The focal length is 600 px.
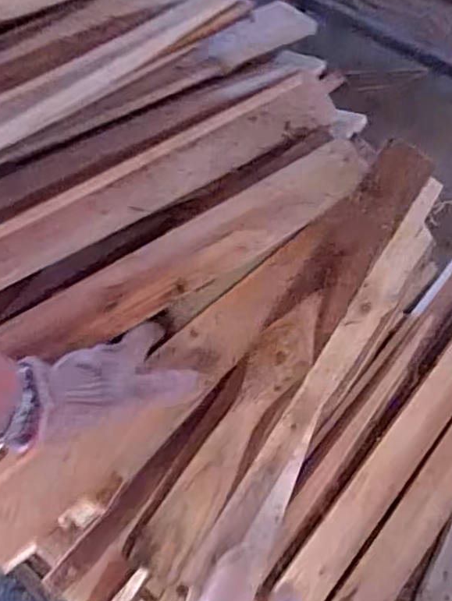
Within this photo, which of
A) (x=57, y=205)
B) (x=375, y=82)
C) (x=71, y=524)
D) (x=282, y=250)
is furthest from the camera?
(x=375, y=82)

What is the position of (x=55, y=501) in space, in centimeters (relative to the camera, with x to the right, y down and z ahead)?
(-15.2, 18.1, 53.2)

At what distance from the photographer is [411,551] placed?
67.9 cm

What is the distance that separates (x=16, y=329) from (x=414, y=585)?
562 millimetres

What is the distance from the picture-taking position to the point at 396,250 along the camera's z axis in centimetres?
64.4

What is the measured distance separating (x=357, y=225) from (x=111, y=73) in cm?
27.2

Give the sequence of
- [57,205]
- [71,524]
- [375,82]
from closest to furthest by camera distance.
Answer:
[57,205] → [71,524] → [375,82]

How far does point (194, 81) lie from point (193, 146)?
0.087 meters

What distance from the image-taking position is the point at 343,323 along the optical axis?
0.598m

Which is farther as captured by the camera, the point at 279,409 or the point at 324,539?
the point at 324,539

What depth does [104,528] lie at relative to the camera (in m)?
0.554

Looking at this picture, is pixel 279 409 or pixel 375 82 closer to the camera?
pixel 279 409

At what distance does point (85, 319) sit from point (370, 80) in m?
2.363

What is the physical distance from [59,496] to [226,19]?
0.505 metres

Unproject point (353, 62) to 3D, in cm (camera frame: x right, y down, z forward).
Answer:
(54.4, -99.4, 259.2)

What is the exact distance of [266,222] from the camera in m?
0.606

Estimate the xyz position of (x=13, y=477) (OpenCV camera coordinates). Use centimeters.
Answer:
(-18.5, 15.7, 52.7)

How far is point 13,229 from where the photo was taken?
51.4cm

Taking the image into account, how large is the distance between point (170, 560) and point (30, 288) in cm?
28.1

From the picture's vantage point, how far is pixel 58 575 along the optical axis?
0.537 meters

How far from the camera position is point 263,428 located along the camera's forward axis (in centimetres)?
54.7

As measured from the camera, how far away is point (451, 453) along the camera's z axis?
71.0 centimetres

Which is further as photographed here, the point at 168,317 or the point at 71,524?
the point at 71,524
